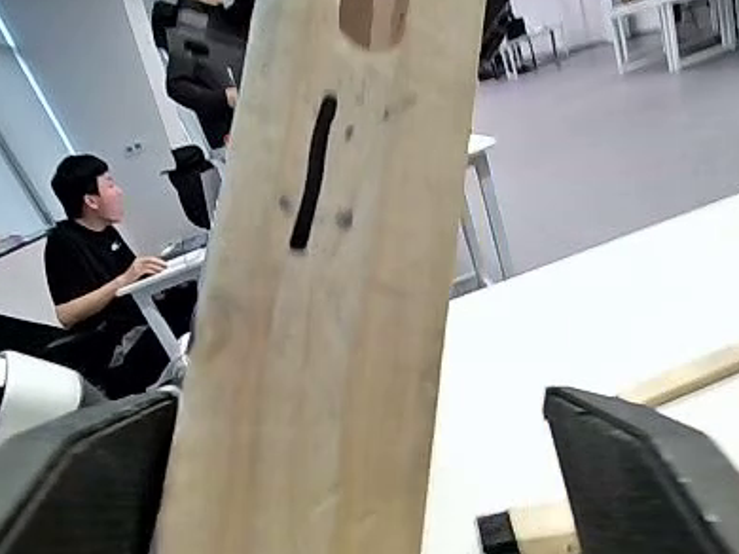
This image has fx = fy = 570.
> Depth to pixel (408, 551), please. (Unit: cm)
7.6
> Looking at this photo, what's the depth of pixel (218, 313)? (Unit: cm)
8.5
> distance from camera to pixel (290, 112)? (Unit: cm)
9.4
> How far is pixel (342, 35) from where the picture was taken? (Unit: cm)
9.9
